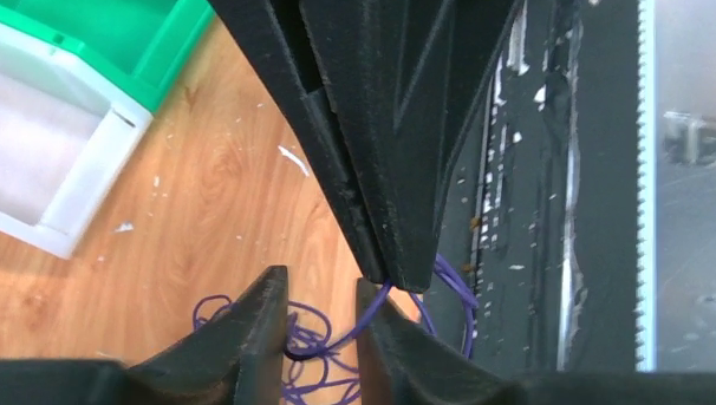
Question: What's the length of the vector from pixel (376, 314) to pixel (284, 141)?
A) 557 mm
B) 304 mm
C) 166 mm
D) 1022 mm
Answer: B)

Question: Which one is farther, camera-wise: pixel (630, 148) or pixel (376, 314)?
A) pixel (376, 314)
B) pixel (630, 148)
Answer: B)

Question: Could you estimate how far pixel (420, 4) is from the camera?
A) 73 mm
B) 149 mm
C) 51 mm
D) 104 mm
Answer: D)

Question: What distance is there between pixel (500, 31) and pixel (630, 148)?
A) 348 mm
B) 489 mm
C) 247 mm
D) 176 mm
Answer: A)

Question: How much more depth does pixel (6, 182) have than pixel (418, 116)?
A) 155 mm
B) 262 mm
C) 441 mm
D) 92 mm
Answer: B)

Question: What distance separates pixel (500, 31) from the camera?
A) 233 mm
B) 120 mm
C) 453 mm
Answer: B)

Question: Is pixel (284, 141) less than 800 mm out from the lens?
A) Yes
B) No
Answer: A)

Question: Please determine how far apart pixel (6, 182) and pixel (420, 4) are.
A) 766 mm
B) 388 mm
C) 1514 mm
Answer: B)

